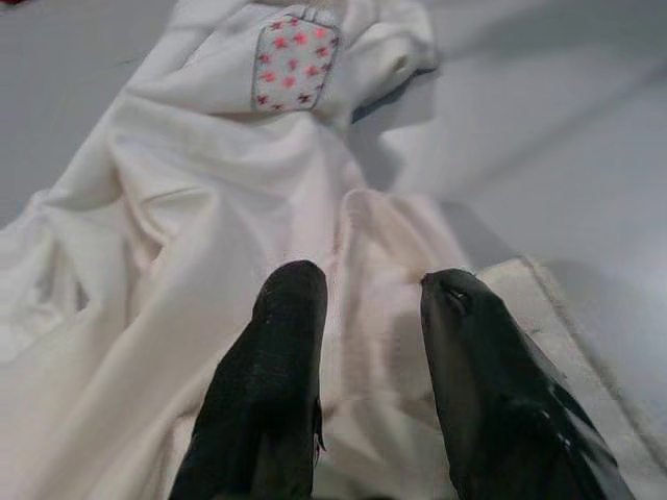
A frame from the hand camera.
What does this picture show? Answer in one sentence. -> Two dark gripper fingers are over a crumpled white garment with a star-print patch, lying on a pale grey surface.
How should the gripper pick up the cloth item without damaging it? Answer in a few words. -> Pinch a fold gently and lift slowly.
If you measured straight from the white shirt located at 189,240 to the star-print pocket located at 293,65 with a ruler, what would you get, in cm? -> 9.6 centimetres
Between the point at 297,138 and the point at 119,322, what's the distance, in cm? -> 10.1 centimetres
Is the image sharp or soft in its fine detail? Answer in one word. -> Soft
